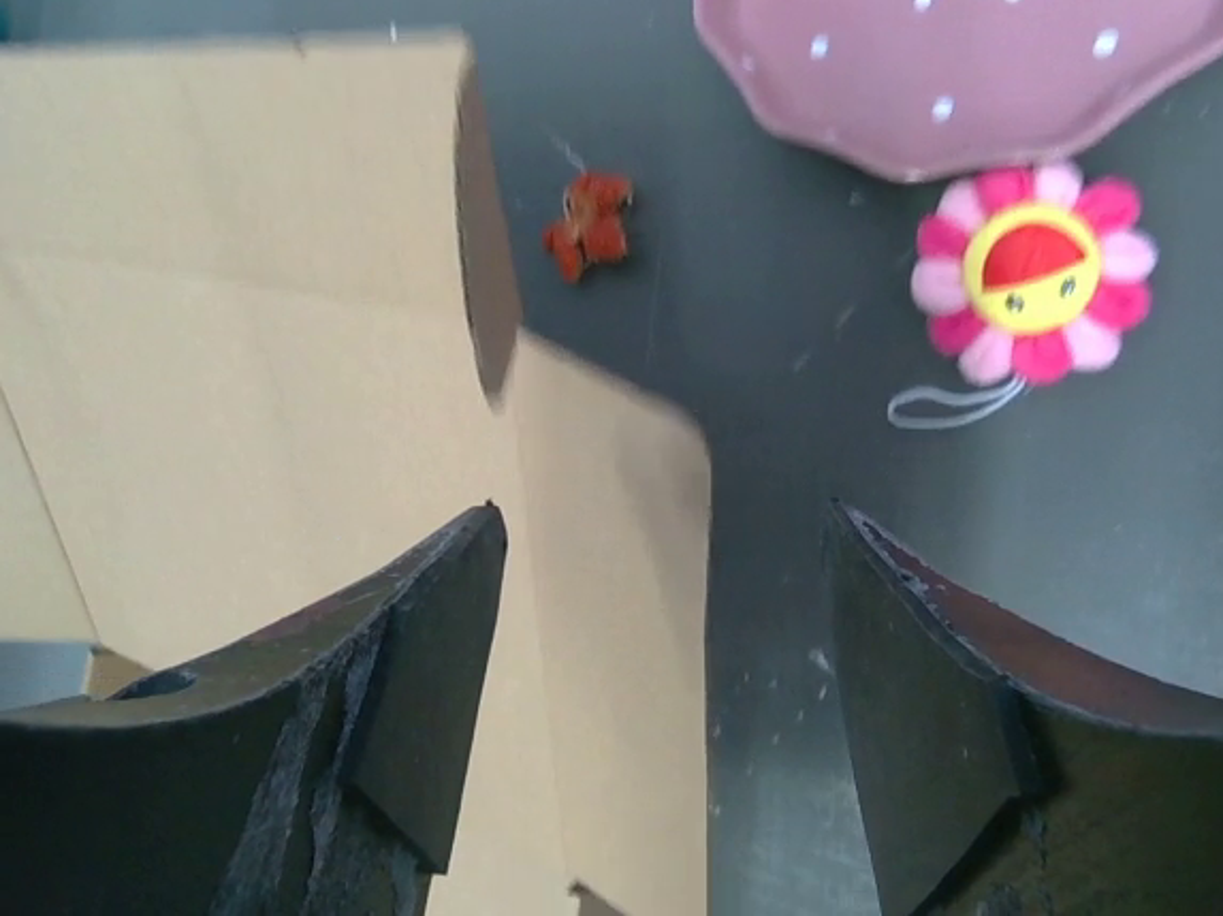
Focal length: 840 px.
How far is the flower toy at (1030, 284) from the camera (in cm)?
25.9
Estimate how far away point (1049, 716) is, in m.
0.065
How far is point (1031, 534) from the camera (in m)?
0.267
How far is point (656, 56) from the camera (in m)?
0.337
